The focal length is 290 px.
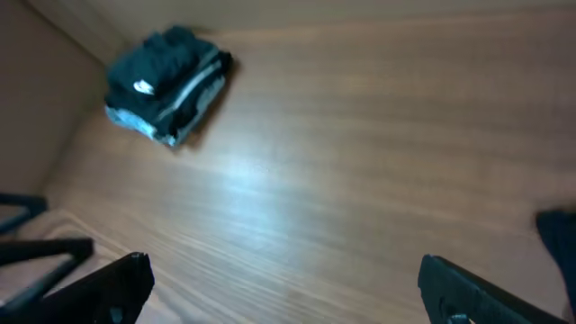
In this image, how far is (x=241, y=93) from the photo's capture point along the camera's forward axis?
65.5 cm

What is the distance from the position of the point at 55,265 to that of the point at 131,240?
22.3 cm

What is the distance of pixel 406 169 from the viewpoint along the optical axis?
45.5 cm

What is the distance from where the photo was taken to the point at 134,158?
27.51 inches

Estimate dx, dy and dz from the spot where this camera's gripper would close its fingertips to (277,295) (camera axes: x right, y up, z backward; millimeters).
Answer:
(-12, -173, -355)

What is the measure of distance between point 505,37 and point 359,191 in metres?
0.356

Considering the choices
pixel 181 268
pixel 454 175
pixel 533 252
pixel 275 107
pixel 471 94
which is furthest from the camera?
pixel 275 107

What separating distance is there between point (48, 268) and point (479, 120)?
917 mm

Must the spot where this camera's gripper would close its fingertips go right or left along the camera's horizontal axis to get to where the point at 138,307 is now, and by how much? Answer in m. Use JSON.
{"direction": "left", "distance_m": 0.045}

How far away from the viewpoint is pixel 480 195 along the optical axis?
404 mm

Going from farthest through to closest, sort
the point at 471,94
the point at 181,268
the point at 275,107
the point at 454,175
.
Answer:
the point at 275,107 → the point at 181,268 → the point at 471,94 → the point at 454,175

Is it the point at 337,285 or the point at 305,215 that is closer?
the point at 337,285

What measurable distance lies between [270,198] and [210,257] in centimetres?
15.0

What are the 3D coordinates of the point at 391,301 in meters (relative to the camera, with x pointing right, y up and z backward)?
(0.143, -0.189, -0.392)

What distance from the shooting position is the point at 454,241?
0.394 metres

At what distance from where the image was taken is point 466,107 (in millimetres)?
460

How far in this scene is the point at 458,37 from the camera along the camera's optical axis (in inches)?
20.24

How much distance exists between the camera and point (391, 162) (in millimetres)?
468

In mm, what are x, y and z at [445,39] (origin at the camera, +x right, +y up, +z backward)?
(288, 220, -522)

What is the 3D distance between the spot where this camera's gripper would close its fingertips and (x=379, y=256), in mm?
367

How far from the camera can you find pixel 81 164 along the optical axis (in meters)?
0.767

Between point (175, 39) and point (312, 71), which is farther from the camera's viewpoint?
point (175, 39)

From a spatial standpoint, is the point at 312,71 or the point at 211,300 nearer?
the point at 211,300

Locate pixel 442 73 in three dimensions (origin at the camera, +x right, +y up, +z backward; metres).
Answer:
(0.270, 0.151, -0.498)

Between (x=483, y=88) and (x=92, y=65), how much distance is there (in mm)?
1007

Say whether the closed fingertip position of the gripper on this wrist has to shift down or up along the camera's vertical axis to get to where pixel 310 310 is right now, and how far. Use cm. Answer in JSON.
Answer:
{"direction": "down", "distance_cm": 18.4}

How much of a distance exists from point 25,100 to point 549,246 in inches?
43.13
